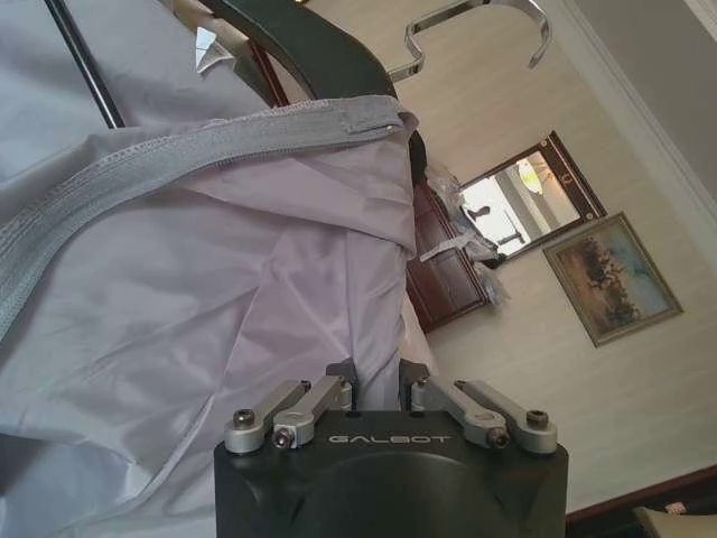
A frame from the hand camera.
Q: i need the depth for the point at (437, 42)
(A) 7.8 metres (B) 3.8 metres
A: (B)
Q: depth of the point at (667, 397)
(A) 4.5 metres (B) 3.0 metres
A: (B)
Q: please estimate depth for the point at (529, 258)
(A) 3.4 metres (B) 2.0 metres (C) 10.0 metres (D) 5.8 metres
A: (A)
Q: Is the point at (450, 155) more remote from the camera than the point at (680, 84)?
(A) Yes (B) No
A: (A)
Q: What's the spatial distance between the point at (680, 84) and the point at (529, 258)?
(A) 1.4 metres (B) 2.2 metres
A: (A)
